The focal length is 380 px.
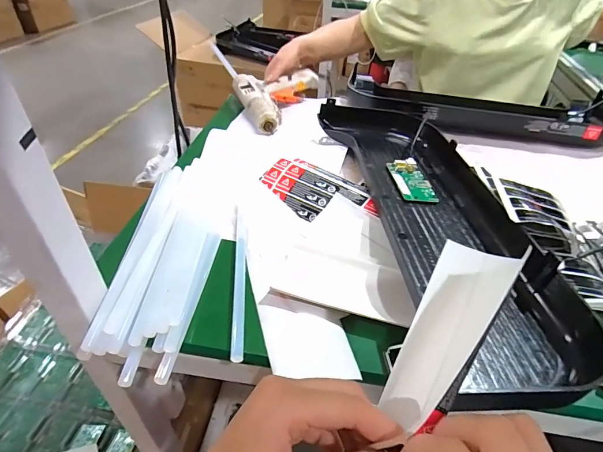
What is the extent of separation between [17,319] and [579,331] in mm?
1112

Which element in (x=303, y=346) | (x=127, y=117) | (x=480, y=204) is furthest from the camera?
(x=127, y=117)

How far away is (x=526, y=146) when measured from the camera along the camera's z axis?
646 mm

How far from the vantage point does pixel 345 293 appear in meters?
0.402

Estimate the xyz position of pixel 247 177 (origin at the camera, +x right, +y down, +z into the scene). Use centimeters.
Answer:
(-7.8, -6.9, 54.6)

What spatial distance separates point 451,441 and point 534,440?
3.6cm

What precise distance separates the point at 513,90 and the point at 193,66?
163.7 centimetres

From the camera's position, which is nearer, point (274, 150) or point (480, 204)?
point (480, 204)

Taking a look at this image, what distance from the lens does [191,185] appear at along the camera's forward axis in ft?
1.717

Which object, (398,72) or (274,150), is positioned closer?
(274,150)

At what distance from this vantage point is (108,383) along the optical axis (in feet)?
1.558

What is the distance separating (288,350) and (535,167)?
1.606 ft

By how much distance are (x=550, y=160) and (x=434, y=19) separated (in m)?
0.425

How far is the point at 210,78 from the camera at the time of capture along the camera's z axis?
6.558 ft

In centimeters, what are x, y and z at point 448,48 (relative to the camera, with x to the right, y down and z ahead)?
(32.7, -39.5, 83.6)

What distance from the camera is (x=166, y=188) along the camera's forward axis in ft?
1.680

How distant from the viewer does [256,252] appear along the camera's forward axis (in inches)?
17.29

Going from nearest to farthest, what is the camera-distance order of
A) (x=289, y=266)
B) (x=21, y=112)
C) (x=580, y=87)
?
(x=21, y=112)
(x=289, y=266)
(x=580, y=87)

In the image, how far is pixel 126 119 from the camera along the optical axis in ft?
7.927

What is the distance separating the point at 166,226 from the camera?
448 millimetres

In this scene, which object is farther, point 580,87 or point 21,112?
point 580,87

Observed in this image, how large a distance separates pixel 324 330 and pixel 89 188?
3.283ft

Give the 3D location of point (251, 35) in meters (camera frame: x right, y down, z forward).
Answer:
(-0.287, -1.101, 2.186)
